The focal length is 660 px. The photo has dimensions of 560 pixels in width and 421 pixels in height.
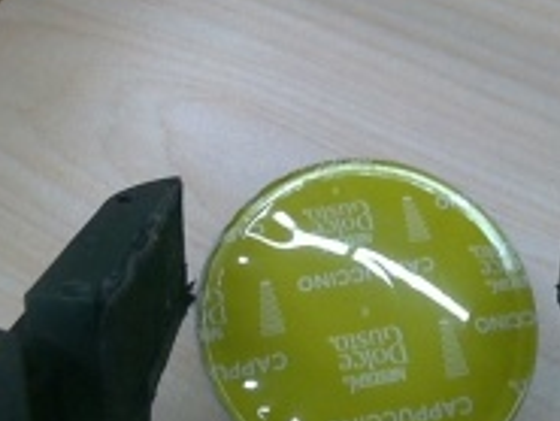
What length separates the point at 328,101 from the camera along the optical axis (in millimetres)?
164

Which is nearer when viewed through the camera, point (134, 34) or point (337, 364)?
point (337, 364)

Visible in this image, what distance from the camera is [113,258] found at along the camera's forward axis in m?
0.075

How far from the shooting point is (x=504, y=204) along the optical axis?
5.91 inches

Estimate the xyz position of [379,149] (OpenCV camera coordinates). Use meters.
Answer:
(0.024, -0.015, 0.157)

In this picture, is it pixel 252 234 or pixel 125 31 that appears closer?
pixel 252 234

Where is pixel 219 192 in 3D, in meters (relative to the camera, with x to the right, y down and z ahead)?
(-0.014, -0.004, 0.152)

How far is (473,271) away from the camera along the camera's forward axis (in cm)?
8.7

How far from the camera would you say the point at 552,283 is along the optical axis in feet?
0.466

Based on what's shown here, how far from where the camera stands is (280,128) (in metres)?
0.160

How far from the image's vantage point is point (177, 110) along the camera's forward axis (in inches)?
6.38

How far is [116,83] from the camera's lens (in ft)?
0.544

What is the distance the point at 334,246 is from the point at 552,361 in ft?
0.237

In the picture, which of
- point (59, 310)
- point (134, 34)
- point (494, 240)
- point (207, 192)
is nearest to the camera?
point (59, 310)

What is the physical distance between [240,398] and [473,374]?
2.9 cm

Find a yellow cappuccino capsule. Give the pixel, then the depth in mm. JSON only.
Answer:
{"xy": [370, 322], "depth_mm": 84}

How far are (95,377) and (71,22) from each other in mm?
130
